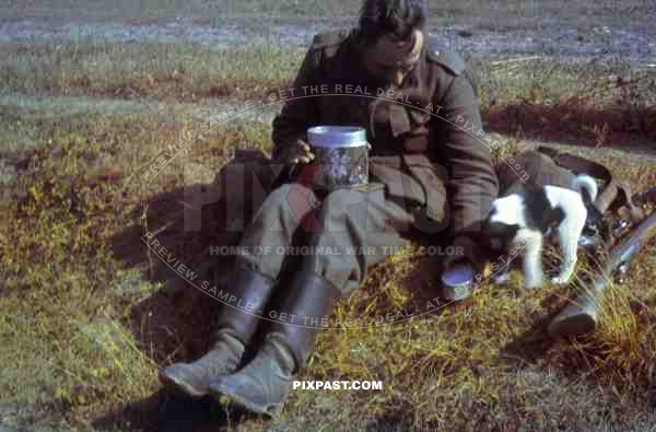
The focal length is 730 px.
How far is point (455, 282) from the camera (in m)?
3.27
